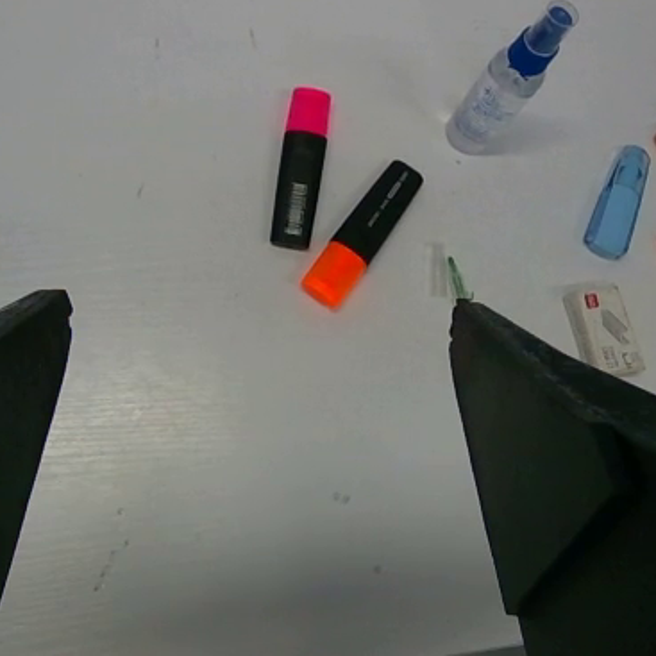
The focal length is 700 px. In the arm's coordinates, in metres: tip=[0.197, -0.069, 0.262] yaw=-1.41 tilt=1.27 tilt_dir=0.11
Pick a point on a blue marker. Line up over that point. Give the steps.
Blue marker: at (608, 236)
Spot straight below the gripper: (207, 434)
Gap right in the image ≈ 0.246 m
Gap up in the image ≈ 0.122 m
Image right, in the arm's axes = (cos(yaw), sin(yaw)) = (cos(-1.41), sin(-1.41)) = (0.160, -0.987)
Image up, in the arm's axes = (-sin(yaw), cos(yaw)) = (0.987, 0.160)
Move = gap right × image right + gap up × image up = 0.246 × (0.160, -0.987) + 0.122 × (0.987, 0.160) = (0.160, -0.223) m
Goal = tip + move = (0.197, -0.069) + (0.160, -0.223) = (0.357, -0.292) m
Distance to move = √(0.160² + (-0.223)²) = 0.274 m
Lined up before moving (within 0.02 m)? 0.274 ≥ 0.02, so no
